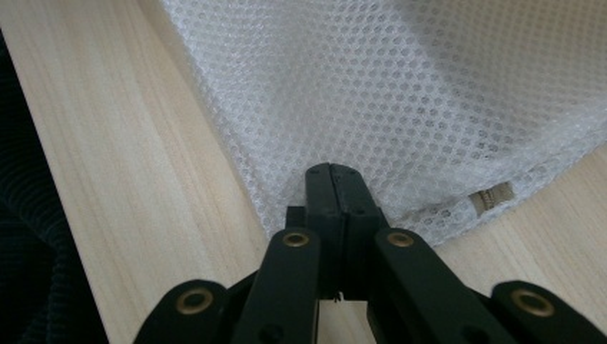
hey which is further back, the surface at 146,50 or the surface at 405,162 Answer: the surface at 146,50
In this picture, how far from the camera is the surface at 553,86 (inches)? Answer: 4.7 in
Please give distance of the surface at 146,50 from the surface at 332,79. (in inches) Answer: 3.2 in
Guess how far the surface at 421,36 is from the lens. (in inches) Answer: 4.8 in
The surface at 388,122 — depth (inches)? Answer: 4.2 in
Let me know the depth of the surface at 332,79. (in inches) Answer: 4.9 in
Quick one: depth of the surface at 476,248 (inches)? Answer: 4.4 in
